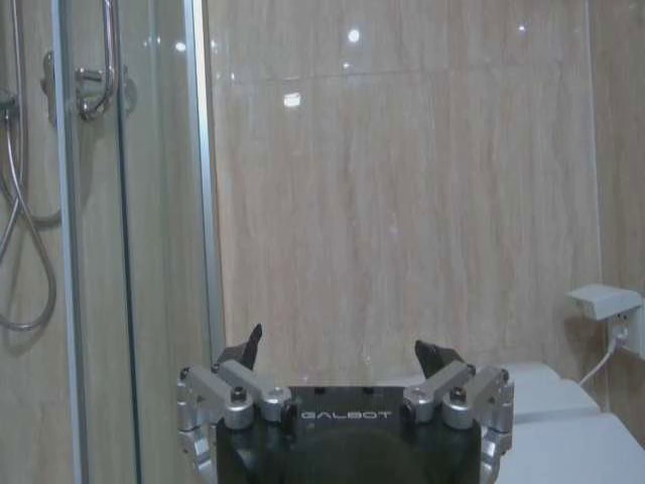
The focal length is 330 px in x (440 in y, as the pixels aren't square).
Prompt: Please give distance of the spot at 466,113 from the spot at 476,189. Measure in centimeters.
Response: 16.3 centimeters

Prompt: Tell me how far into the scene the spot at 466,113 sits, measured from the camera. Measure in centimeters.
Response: 91.8 centimeters

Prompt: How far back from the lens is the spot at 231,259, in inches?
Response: 35.0 inches

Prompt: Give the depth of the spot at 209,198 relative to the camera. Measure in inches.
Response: 33.1 inches

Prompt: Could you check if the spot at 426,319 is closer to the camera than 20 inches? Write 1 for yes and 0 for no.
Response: 0

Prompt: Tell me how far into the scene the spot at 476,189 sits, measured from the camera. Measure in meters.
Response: 0.911 meters

